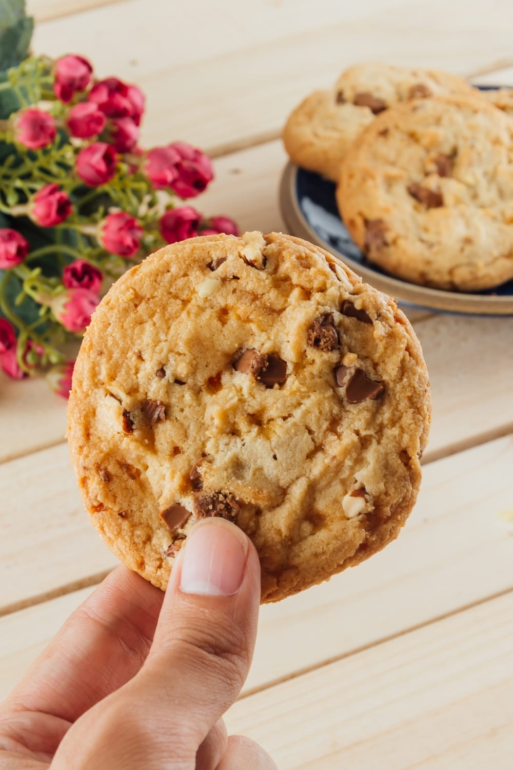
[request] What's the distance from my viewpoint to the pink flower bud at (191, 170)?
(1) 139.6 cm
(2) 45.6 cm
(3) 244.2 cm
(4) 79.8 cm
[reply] (2)
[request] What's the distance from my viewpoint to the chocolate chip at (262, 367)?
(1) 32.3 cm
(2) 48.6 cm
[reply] (1)
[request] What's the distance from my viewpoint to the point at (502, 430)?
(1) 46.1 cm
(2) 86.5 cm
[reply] (1)
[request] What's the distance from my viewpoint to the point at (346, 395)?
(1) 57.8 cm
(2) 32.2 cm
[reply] (2)
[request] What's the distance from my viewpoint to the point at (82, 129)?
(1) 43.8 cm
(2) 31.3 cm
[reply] (1)
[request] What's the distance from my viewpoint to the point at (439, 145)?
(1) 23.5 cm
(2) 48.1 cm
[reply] (2)
